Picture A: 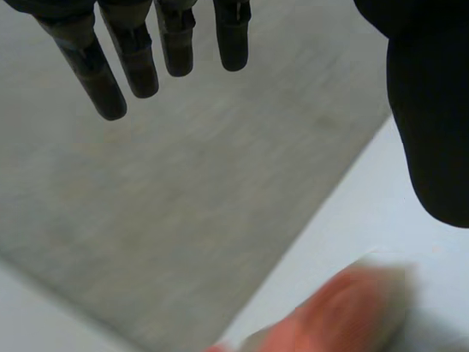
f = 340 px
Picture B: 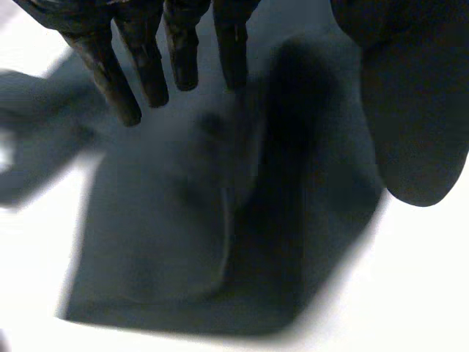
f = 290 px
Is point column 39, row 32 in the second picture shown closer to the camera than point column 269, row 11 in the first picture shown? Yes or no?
Yes.
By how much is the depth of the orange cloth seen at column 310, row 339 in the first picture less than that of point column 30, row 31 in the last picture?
30.8 cm.
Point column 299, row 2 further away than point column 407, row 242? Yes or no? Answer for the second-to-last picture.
Yes.
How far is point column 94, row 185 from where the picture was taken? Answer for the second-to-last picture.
~63.9 cm.
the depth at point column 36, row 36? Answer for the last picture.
~52.8 cm.
